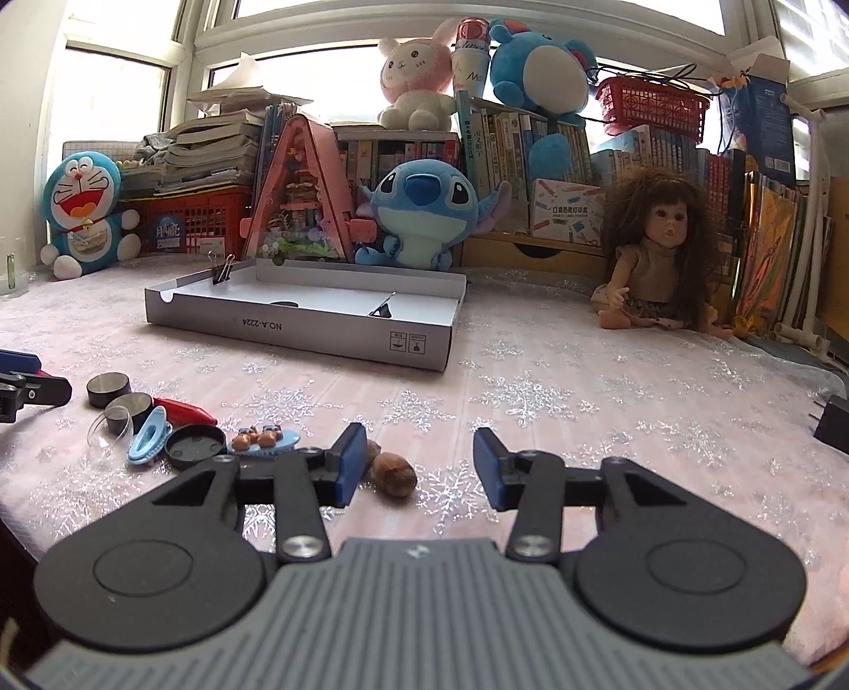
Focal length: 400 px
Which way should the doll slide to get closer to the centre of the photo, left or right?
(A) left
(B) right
(A) left
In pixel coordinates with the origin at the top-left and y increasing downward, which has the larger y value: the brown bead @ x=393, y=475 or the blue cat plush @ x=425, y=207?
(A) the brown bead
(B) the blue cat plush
(A) the brown bead
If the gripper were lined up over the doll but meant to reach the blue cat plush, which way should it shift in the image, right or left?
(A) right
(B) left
(B) left
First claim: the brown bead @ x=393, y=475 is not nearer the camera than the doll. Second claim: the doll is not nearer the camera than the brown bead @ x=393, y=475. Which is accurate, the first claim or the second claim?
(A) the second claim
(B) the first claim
(A) the second claim
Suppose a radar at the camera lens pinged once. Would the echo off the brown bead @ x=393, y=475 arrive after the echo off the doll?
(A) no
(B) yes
(A) no
